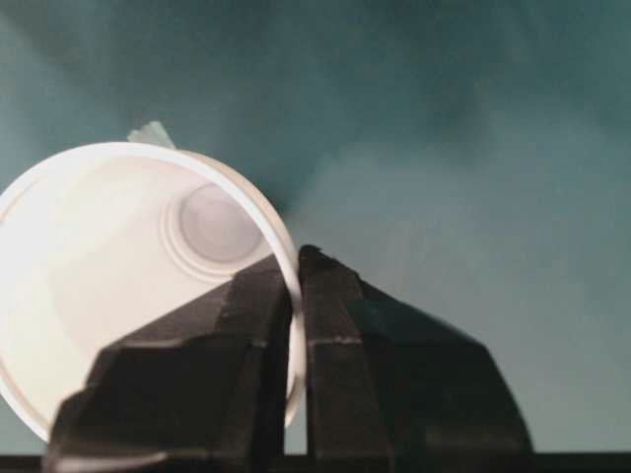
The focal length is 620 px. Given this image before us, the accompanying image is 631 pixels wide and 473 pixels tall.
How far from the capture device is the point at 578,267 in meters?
0.200

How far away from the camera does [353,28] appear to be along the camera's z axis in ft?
0.586

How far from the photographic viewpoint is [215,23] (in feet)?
0.592

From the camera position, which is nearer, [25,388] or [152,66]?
[25,388]

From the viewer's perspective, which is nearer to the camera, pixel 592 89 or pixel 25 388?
pixel 25 388

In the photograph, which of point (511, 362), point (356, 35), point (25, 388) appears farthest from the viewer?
point (511, 362)

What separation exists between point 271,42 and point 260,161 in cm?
3.6

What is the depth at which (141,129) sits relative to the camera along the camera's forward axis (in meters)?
0.193

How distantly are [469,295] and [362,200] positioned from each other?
4.8 centimetres

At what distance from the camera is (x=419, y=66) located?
0.181m

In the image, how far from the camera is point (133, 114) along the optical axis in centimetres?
19.2

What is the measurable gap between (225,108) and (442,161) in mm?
69

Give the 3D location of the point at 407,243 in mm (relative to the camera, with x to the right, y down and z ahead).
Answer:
(26, -7, 201)

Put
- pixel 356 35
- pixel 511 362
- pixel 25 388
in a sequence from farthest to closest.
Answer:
pixel 511 362, pixel 356 35, pixel 25 388

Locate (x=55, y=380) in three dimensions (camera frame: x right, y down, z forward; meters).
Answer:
(-0.060, 0.026, 0.136)

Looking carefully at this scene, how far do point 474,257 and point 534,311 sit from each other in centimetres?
2.9

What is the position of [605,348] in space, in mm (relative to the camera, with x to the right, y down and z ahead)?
(95, 29, 210)

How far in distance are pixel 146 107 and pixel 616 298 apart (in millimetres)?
164

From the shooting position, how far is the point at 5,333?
0.131m

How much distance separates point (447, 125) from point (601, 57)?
0.048 metres

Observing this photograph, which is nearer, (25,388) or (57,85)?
(25,388)

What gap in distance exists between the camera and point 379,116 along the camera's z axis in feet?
0.615

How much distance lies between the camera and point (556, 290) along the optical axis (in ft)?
0.669
